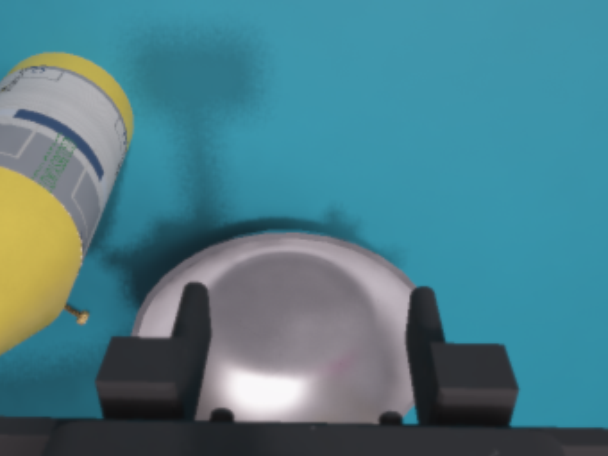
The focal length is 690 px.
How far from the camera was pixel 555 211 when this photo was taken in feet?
1.051

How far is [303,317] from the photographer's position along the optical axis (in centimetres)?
34.6

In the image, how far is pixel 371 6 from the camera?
0.877ft

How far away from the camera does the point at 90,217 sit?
22.2 centimetres

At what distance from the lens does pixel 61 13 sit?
266 mm
